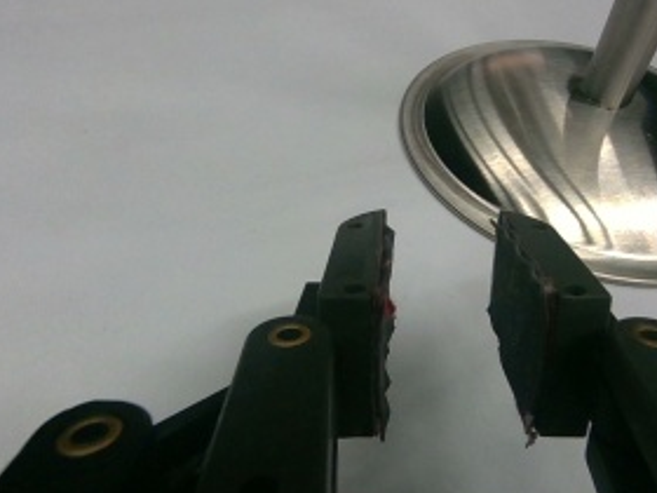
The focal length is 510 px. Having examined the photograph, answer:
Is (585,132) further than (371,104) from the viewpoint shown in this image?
No

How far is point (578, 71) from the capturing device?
0.212 m

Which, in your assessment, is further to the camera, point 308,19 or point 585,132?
point 308,19

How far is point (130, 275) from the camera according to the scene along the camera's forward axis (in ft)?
0.494

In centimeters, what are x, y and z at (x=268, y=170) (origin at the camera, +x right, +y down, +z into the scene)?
(-2.0, -2.6, 18.0)

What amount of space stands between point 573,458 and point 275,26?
0.221 m

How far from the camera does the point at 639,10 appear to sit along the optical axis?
0.481 ft

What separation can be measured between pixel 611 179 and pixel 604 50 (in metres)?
0.044

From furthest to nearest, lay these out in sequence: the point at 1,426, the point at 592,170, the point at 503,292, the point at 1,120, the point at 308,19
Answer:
the point at 308,19 → the point at 1,120 → the point at 592,170 → the point at 1,426 → the point at 503,292

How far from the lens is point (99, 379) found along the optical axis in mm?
130

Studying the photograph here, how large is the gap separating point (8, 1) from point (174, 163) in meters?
0.153

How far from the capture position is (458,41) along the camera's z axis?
0.241 meters

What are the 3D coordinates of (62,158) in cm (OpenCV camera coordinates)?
(-9.0, -3.0, 18.5)

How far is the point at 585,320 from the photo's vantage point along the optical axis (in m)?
0.069

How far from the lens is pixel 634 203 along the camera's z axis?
0.162m

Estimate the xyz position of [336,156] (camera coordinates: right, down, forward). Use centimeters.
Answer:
(0.3, -3.3, 18.5)

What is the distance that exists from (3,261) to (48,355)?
0.037m

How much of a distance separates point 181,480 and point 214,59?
7.82 inches

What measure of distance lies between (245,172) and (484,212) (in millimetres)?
82

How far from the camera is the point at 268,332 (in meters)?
0.074

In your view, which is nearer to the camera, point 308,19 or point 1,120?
point 1,120

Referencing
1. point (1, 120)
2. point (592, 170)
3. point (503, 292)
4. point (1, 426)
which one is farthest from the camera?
point (1, 120)

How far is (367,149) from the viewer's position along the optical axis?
187 mm
